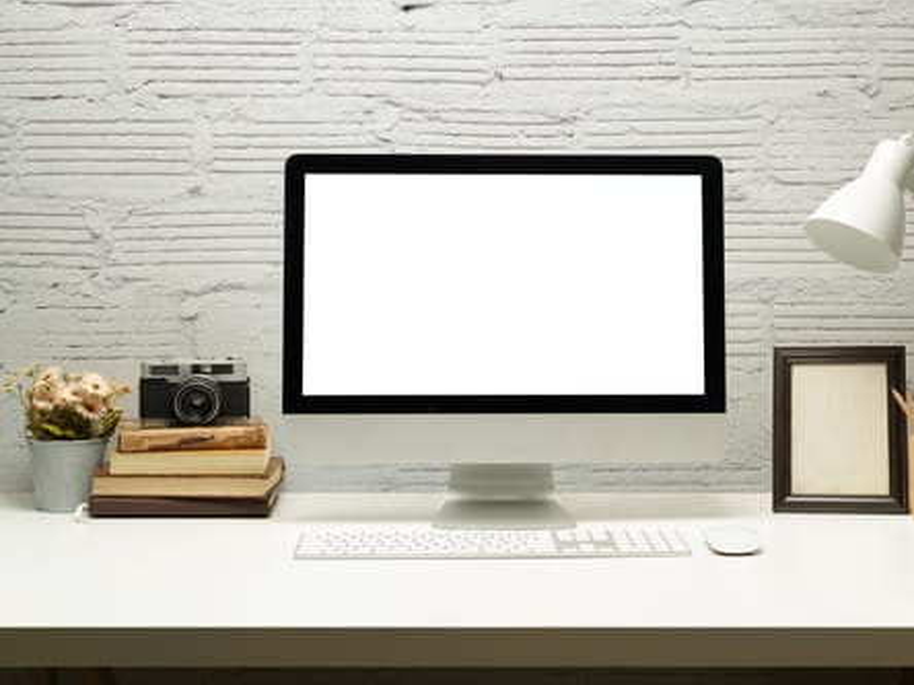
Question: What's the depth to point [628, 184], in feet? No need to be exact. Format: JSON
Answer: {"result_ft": 6}

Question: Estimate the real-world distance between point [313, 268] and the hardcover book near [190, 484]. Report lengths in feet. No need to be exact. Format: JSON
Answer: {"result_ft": 1}

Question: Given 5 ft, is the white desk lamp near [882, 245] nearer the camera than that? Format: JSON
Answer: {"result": false}

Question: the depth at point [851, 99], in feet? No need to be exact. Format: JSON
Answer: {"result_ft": 7}

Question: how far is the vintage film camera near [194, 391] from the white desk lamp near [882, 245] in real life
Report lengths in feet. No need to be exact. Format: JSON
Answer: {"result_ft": 3}

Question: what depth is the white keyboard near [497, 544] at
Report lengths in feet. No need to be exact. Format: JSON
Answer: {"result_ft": 6}

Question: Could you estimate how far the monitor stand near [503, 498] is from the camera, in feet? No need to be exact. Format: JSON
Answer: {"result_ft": 7}

